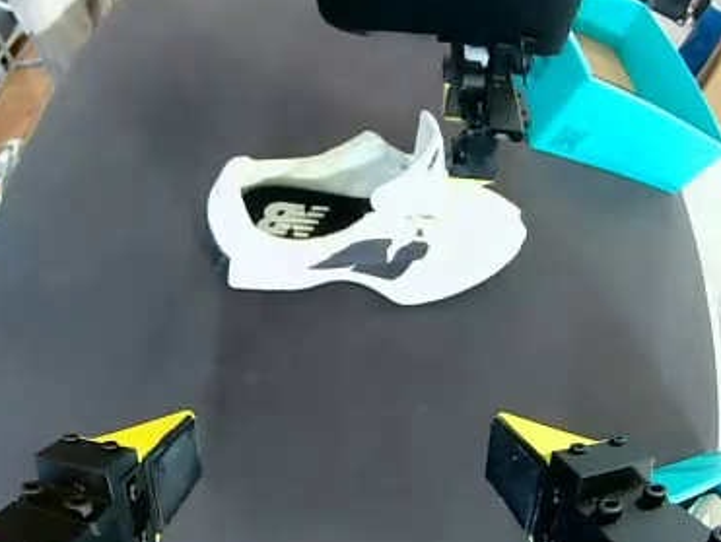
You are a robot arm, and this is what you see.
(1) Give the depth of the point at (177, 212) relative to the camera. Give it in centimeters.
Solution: 37.5
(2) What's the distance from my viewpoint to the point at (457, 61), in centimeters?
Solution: 17.2
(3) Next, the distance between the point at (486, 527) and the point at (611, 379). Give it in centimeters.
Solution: 21.4
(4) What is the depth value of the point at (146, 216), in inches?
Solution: 14.5
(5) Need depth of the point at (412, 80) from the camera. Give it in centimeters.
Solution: 49.1
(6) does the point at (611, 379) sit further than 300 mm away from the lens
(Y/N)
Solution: Y
